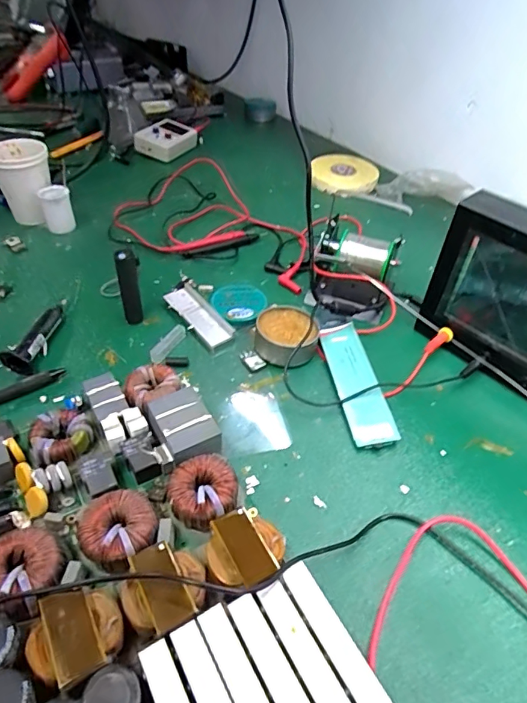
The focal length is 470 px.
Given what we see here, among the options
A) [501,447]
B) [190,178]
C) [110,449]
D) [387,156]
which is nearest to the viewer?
[110,449]

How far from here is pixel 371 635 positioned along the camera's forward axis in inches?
12.11

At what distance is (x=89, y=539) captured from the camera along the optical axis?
1.027 feet

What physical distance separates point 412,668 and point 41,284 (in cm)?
50.2

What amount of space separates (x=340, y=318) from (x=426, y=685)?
0.32m

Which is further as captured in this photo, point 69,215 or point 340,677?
point 69,215

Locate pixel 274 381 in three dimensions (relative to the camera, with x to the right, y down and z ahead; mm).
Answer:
(11, 30, 462)

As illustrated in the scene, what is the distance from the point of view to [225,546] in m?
0.31

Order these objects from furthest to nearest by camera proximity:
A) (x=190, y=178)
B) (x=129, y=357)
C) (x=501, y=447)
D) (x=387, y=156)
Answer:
(x=387, y=156), (x=190, y=178), (x=129, y=357), (x=501, y=447)

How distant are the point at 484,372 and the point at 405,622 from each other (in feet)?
0.83

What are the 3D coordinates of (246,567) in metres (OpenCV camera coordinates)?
(-0.011, 0.139, 0.305)

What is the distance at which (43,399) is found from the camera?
0.43 m

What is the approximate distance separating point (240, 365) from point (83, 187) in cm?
43.7

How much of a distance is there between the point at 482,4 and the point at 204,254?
654mm

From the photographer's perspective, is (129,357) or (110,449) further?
(129,357)

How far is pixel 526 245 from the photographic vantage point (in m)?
0.40

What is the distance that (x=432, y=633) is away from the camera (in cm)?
30.9

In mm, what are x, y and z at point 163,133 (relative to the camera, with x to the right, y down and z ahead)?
(-171, -374, 814)

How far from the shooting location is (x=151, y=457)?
36.5cm

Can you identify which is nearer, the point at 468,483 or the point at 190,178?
the point at 468,483

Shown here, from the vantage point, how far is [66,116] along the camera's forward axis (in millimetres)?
917

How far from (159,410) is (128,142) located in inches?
24.52

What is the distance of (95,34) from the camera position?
42.42 inches
